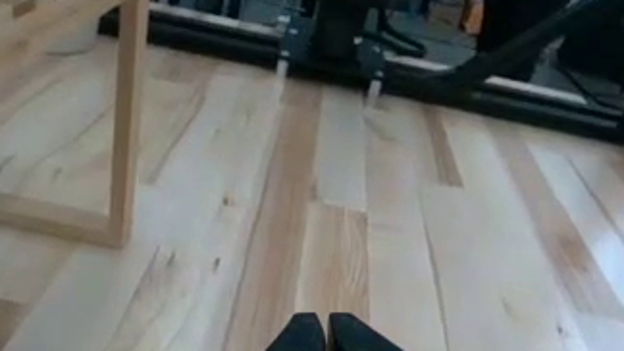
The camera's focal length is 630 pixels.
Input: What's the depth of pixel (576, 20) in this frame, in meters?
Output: 0.756 meters.
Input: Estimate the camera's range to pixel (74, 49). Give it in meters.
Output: 0.684 meters.
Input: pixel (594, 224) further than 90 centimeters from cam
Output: No.
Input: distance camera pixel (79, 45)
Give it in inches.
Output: 27.0 inches.
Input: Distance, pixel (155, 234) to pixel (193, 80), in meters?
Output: 0.327 meters.
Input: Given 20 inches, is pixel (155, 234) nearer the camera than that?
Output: Yes.
